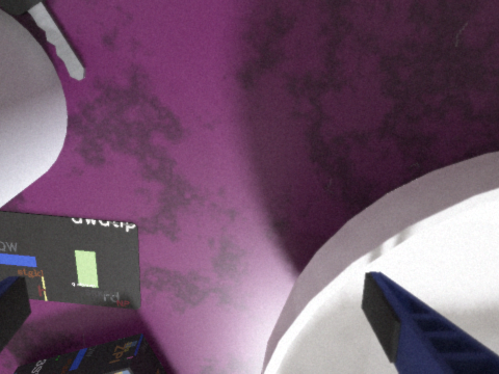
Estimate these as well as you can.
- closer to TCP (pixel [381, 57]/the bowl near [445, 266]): Pixel [381, 57].
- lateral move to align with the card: Left: 3.0 in.
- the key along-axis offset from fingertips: 3.0 in.
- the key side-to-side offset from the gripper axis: Left: 2.4 in.
